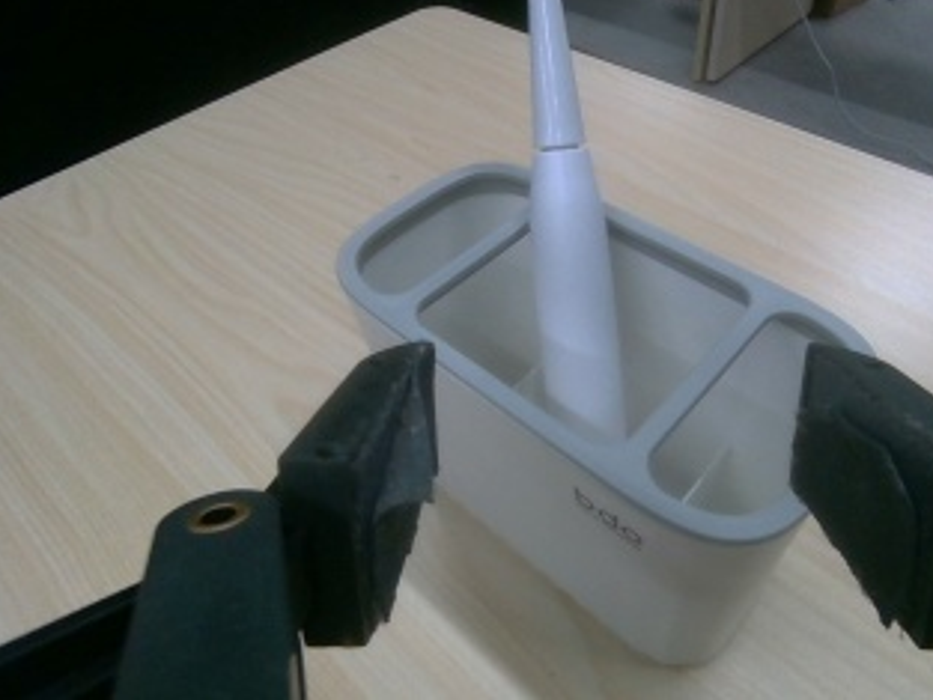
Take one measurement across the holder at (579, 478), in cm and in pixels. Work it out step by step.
Actual size ≈ 13.2 cm
Edges: (340, 285), (804, 517)
Size in the image = √((804 - 340)² + (517 - 285)²) = 519 px
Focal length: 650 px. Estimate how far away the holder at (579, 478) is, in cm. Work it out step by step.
Distance = focal length × actual size / size in the image = 650 × 13.2 / 519 = 16.5 cm
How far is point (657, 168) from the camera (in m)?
0.408
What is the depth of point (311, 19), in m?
0.943
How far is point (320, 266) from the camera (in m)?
0.355
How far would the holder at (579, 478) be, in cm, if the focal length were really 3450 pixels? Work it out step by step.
Distance = focal length × actual size / size in the image = 3450 × 13.2 / 519 = 87.7 cm
